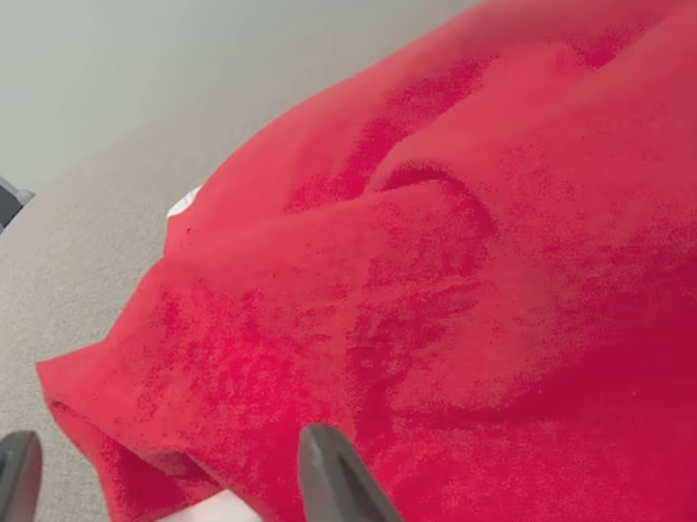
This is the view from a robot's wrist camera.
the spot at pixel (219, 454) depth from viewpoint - 5.8 inches.
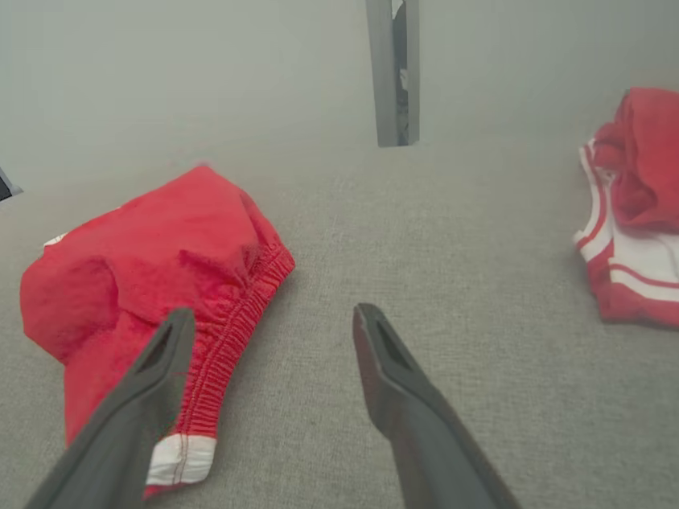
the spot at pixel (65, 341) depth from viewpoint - 7.4 inches.
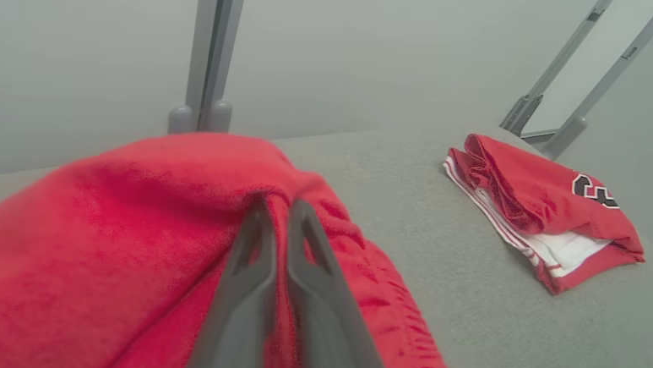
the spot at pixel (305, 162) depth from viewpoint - 17.8 inches.
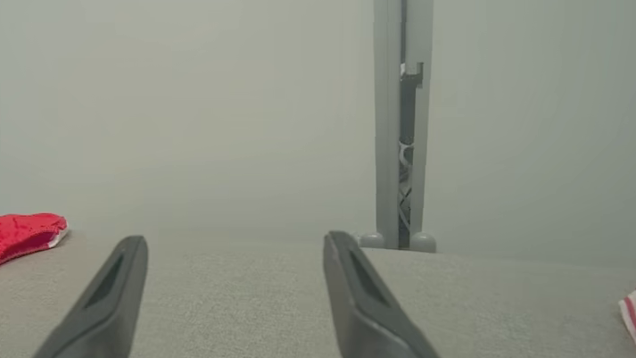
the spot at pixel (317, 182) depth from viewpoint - 28.9 inches.
